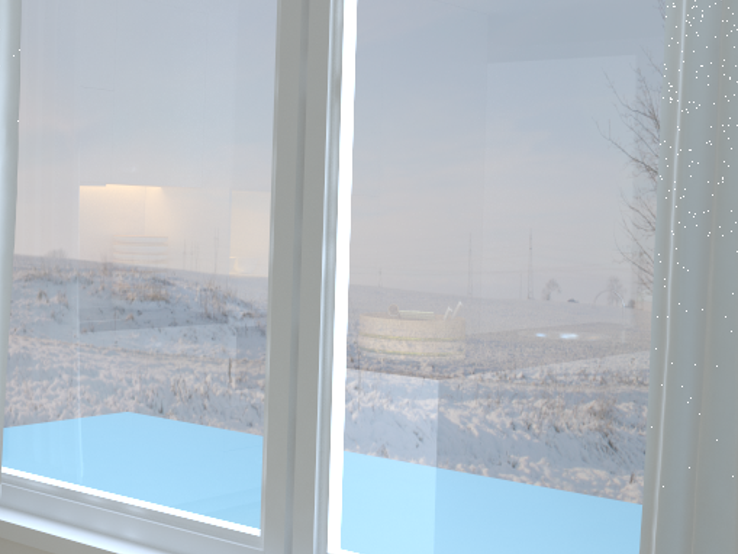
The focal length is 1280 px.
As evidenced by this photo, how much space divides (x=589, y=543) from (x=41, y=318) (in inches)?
69.8

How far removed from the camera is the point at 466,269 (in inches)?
113

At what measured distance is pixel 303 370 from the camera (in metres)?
3.10

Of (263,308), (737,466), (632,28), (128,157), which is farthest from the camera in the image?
(128,157)

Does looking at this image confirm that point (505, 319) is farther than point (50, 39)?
No

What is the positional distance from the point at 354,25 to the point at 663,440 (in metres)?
1.22

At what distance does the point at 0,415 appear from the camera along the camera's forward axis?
3620mm

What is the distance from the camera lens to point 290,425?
3.14m

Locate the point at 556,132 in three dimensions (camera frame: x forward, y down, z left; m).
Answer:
(2.74, -0.31, -0.39)

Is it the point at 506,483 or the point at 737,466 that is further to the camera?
the point at 506,483

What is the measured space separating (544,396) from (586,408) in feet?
0.32

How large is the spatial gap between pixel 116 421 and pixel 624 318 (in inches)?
60.0

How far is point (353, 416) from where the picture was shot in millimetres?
3062

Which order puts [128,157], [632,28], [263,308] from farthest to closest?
1. [128,157]
2. [263,308]
3. [632,28]

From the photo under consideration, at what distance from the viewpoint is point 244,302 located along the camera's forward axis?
3255mm

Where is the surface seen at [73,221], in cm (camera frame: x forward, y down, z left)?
(363, -16, 85)

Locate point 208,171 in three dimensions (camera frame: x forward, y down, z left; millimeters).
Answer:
(3321, -274, 420)

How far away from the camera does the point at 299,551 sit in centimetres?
312

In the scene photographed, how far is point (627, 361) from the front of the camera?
2660mm

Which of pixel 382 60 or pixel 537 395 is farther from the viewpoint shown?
pixel 382 60

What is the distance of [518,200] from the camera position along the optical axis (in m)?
2.79

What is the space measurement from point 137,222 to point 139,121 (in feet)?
0.92

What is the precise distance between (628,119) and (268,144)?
3.13 feet
